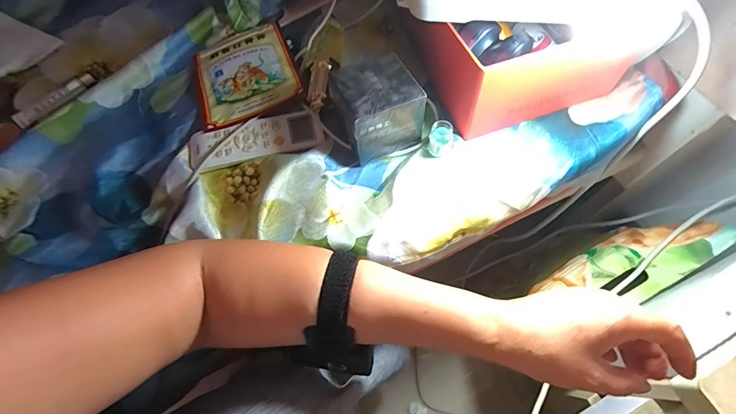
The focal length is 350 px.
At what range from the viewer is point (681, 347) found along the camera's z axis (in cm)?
23.5

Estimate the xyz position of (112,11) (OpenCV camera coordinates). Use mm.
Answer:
(-337, -257, 472)

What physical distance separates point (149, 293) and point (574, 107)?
40.9 centimetres

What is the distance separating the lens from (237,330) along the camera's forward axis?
0.835 feet

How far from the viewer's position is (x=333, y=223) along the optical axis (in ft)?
1.048

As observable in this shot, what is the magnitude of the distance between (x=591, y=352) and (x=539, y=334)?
3.4cm

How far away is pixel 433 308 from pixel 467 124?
185mm

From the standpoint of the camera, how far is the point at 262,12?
1.443 ft

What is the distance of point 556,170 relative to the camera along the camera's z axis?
0.339 m

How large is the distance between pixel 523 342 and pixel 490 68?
204 millimetres

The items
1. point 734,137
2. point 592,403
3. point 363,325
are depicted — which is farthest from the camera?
point 734,137

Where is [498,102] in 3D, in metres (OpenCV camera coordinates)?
(0.117, -0.093, 0.316)

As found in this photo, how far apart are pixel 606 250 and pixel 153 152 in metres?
0.555

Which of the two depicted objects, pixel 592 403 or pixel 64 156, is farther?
pixel 592 403

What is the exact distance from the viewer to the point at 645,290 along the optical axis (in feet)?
1.395

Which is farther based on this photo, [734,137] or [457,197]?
[734,137]

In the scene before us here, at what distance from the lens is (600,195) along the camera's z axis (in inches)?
22.95

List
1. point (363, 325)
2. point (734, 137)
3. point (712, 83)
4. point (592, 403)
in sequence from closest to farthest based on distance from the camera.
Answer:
point (363, 325) → point (712, 83) → point (592, 403) → point (734, 137)

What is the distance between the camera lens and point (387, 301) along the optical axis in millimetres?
245

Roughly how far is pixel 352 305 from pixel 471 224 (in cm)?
15.0

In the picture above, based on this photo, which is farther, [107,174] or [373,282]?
[107,174]

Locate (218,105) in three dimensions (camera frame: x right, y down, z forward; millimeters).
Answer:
(-162, -110, 385)

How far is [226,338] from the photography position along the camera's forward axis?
10.29 inches
